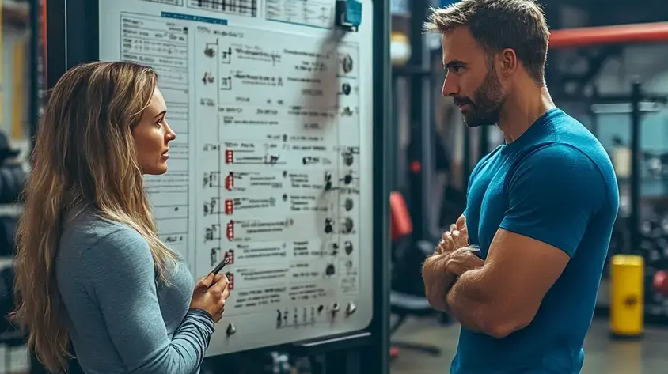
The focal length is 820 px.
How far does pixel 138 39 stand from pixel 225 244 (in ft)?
1.75

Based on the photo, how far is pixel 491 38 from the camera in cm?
166

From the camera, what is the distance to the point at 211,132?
6.43 feet

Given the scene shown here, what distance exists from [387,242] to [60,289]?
113 centimetres

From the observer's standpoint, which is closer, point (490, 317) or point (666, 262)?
point (490, 317)

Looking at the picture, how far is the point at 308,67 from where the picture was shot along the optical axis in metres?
2.17

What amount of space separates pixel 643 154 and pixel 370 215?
892 centimetres

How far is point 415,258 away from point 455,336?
0.98 m

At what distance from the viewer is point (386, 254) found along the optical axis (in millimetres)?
2363

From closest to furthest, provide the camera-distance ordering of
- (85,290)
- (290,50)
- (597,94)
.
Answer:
(85,290) → (290,50) → (597,94)

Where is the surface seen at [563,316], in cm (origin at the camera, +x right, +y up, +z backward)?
(44, -25, -159)

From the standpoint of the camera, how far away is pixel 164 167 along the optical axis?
5.13 ft

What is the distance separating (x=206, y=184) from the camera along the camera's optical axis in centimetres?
195

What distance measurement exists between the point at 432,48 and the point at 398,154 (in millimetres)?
1127

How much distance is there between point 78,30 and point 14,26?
4754 mm

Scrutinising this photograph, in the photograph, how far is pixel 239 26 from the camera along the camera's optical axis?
79.3 inches

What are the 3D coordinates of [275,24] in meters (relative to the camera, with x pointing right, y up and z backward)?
(-0.15, 0.41, -2.09)

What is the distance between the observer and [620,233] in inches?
318

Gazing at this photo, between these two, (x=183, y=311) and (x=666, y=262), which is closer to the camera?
(x=183, y=311)

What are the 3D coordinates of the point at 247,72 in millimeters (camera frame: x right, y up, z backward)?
(-215, 284, -2035)

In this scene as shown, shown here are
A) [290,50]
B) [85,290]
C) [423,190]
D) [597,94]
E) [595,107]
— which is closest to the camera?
[85,290]

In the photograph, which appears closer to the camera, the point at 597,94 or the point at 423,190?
the point at 423,190

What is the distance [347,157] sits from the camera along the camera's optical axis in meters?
2.28
